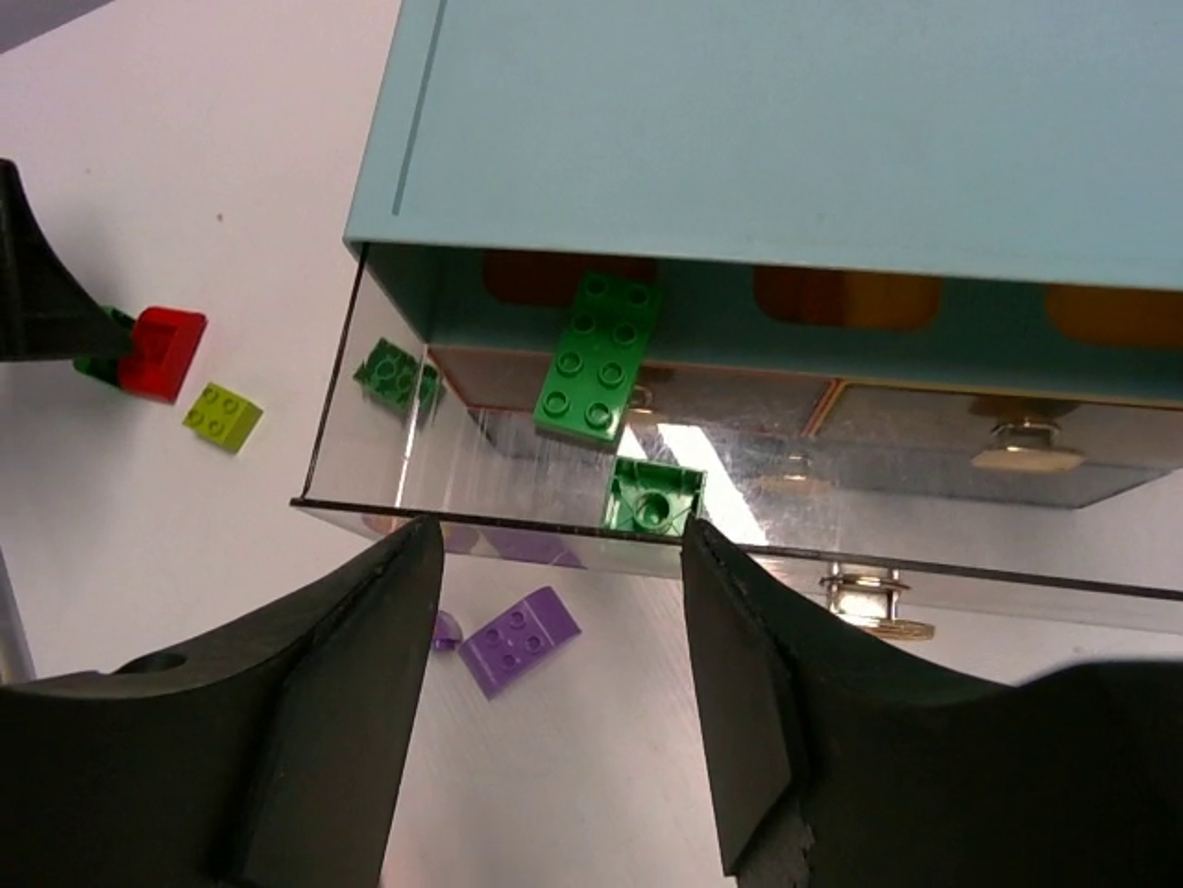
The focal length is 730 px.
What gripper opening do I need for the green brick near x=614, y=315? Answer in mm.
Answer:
30 mm
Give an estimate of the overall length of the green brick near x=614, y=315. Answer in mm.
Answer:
64 mm
